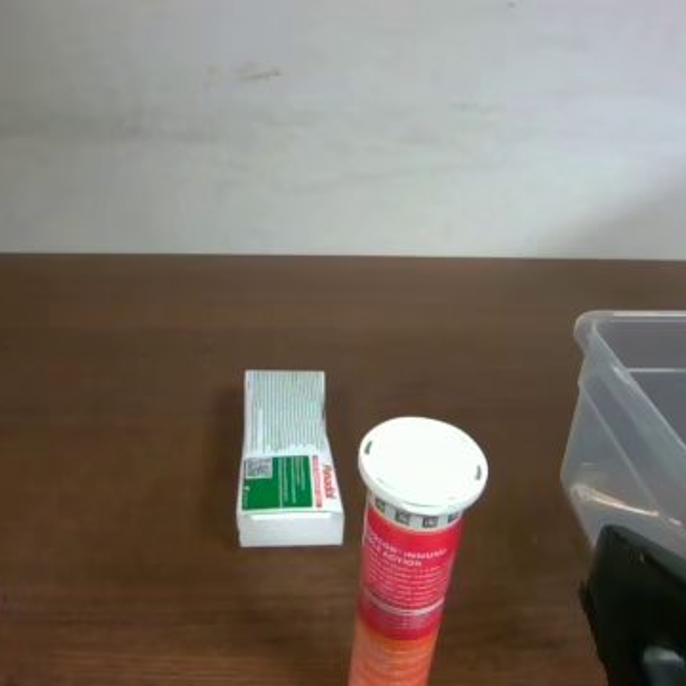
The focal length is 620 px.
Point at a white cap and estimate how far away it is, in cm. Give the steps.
Location: (422, 464)
Endpoints: (360, 445), (483, 486)
Size in pixels = sqrt((483 - 360)**2 + (486 - 445)**2) = 130 px
Real size ~ 3.3 cm
Depth = focal length * real size / size in pixels = 620 * 3.3 / 130 = 15.7 cm
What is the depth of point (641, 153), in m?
0.572
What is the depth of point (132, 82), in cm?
54.5
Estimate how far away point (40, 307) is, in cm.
52.3
